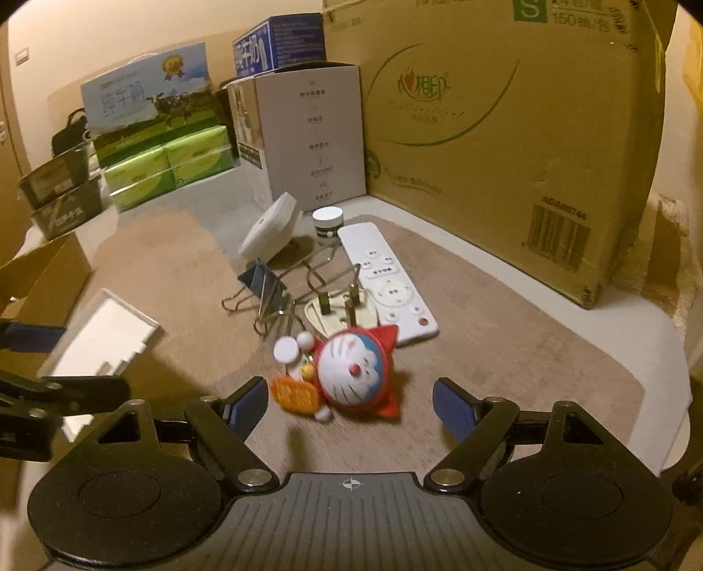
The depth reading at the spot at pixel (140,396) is 0.199 meters.
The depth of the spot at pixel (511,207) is 0.256 meters.
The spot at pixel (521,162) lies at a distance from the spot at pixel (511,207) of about 0.043 meters.
